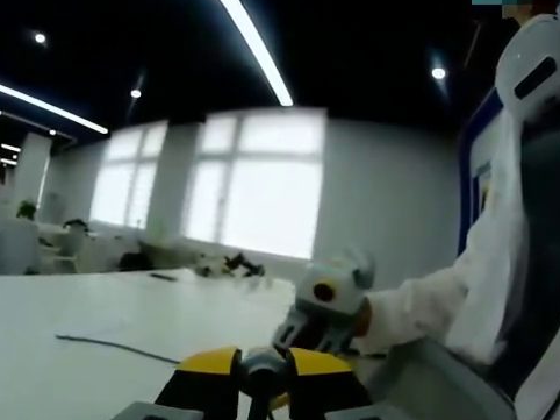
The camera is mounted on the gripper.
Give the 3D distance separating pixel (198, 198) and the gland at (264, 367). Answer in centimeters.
I get 298.2 cm.
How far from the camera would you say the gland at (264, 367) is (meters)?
About 0.087 m.
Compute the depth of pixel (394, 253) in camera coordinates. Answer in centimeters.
Looks like 229.8 cm.
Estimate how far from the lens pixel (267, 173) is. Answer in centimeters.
274.7 cm or so.
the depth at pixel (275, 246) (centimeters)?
The depth is 260.0 cm.
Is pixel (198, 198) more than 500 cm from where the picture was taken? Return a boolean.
False
